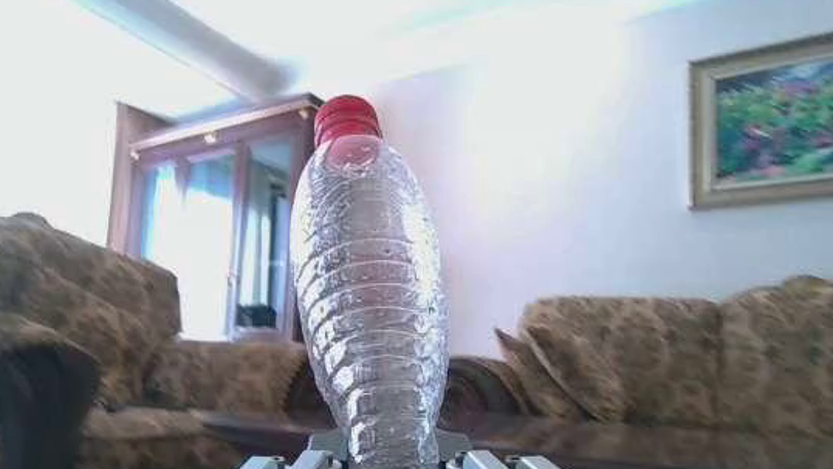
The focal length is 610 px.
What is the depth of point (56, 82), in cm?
371.4
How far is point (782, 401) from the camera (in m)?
1.95
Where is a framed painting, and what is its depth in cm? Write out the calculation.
Pixel: (774, 110)
Endpoints: (774, 47), (774, 200)
Size in the image = 200 - 47 = 153 px
Real size ≈ 61.6 cm
Depth = focal length · real size / size in the image = 610 · 61.6 / 153 = 245.6 cm
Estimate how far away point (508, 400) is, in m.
1.94
